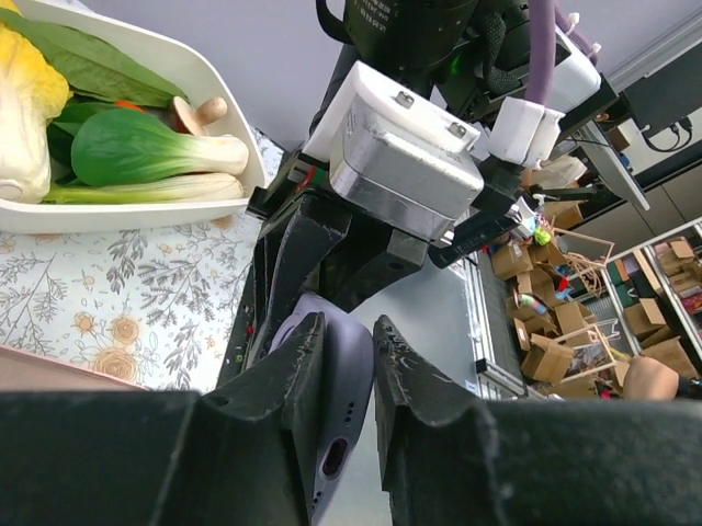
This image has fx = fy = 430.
[INFO] point-to-point distance the phone case at (342, 378)–the spot at pixel (316, 460): 0.024 meters.
[INFO] 3D dist the spot at pixel (399, 507) to the spot at pixel (514, 373): 2.899 meters.
[INFO] the phone case at (342, 378) depth from viewpoint: 0.128 meters.
[INFO] the spot at pixel (514, 373) camera distance: 2.710 meters.
